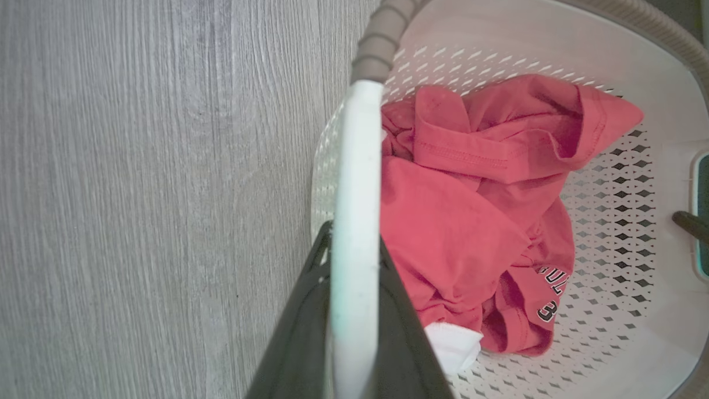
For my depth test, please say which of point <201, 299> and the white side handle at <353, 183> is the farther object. point <201, 299>
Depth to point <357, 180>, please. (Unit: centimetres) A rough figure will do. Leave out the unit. 7
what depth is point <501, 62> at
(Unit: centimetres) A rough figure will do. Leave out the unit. 17
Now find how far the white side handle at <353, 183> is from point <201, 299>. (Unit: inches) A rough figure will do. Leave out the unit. 8
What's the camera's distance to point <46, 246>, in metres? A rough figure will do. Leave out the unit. 0.17
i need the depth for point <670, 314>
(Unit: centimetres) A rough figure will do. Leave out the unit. 20
